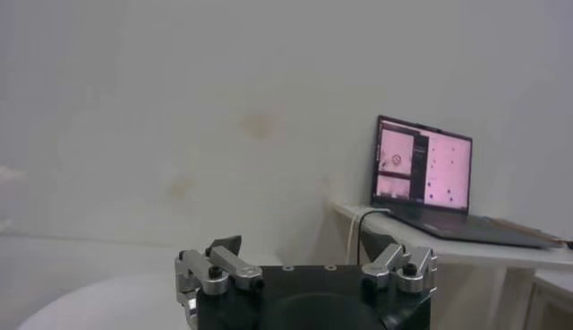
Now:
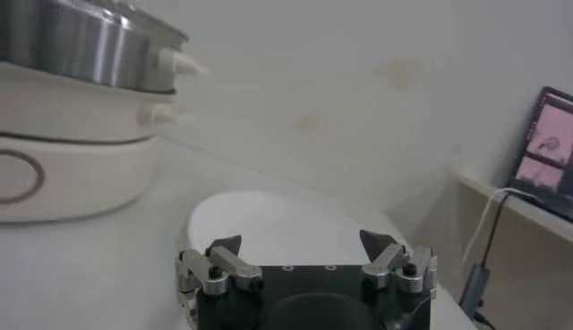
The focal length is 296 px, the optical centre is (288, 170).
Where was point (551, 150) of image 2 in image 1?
[396, 165]
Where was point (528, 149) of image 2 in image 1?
[380, 168]
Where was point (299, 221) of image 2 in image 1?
[168, 296]
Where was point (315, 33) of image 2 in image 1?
[167, 101]
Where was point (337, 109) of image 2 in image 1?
[206, 167]
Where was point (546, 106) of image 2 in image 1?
[384, 131]
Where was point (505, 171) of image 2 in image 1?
[368, 190]
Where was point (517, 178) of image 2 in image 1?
[378, 194]
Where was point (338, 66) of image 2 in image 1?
[198, 127]
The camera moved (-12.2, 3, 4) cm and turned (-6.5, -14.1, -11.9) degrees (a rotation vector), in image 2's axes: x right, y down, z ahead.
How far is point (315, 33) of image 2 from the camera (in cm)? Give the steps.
Same point in image 1: (167, 101)
Lens distortion: small
Corrected for the turn = (167, 101) rotated by (6.5, 14.1, 11.9) degrees = (262, 54)
Parallax in x = 262 - 315 = -53 px
Pixels from centre = 262 - 288 = -26 px
Depth = (focal length * move right - pixels from centre * move ahead) / parallax = (296 * (-12.2) - (-26) * 4) / (-53) = (-3611.2 - (-104)) / (-53) = -3507.2 / (-53) = 66.2 cm
